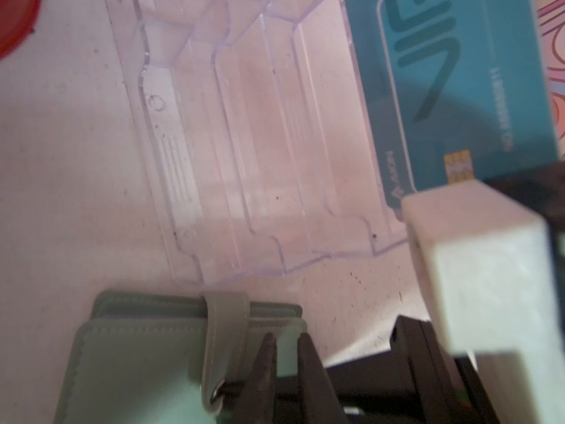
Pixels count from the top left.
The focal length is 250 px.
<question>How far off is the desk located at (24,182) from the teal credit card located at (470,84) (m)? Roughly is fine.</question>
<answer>0.17 metres</answer>
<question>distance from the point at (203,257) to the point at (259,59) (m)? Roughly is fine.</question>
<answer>0.12 metres</answer>
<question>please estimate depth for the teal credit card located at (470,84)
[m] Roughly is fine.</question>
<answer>0.08 metres</answer>
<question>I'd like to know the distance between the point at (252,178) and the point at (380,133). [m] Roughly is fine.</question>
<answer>0.08 metres</answer>
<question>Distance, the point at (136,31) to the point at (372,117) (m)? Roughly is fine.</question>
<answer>0.12 metres</answer>
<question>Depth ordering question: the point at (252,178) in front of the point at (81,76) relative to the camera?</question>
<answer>No</answer>
